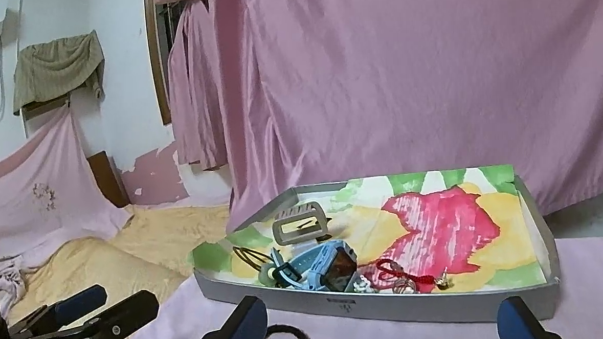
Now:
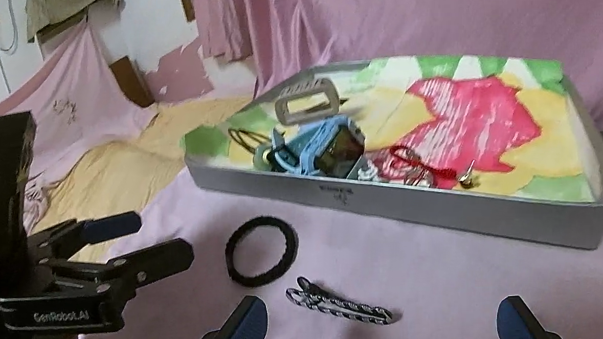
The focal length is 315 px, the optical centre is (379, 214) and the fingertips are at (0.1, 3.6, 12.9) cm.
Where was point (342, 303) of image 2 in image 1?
out of view
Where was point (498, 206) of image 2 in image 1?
[470, 299]
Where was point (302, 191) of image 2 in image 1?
[311, 303]
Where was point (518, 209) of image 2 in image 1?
[487, 299]
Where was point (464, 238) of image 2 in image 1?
[446, 328]
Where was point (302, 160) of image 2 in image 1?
[308, 277]
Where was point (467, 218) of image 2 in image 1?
[447, 312]
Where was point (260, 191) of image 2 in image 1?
[271, 303]
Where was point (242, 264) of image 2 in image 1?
out of view
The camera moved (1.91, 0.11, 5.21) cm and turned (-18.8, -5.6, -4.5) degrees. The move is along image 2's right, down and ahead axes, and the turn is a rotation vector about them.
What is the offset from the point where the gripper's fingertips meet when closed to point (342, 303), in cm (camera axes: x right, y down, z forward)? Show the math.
Match in image 1: out of view, so can't triangulate
Depth by eye ≈ 15.4 cm
Right of the camera ≈ -1.9 cm
Down from the camera ≈ 4.5 cm
From the fingertips = (right, down, depth) - fingertips = (-1.9, 4.5, 15.4) - (0.1, 3.6, 12.9) = (-2.0, 0.9, 2.5) cm
Would closing now pinch that exact spot? no
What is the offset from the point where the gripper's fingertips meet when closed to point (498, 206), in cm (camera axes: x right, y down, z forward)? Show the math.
Match in image 1: (470, 299)
Lens distortion: small
Corrected for the turn = (470, 299) rotated by (18.8, 5.6, 4.5) degrees = (498, 203)
Shift in y = 203 - 206 = -3 px, too small to triangulate
Depth by eye ≈ 16.0 cm
Right of the camera ≈ 6.4 cm
Down from the camera ≈ -0.4 cm
From the fingertips = (right, down, depth) - fingertips = (6.4, -0.4, 16.0) - (0.1, 3.6, 12.9) = (6.3, -4.0, 3.1) cm
Would closing now pinch that exact spot? no
